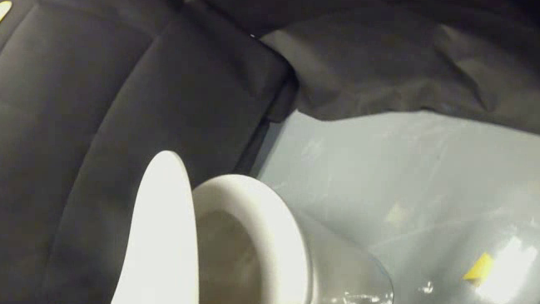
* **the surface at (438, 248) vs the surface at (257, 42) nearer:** The surface at (438, 248)
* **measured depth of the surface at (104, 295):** 73.4 cm
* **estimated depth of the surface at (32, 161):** 49.2 cm
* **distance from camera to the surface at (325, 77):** 81.5 cm
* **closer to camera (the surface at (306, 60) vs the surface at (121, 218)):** The surface at (121, 218)
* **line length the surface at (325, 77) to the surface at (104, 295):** 116.7 cm
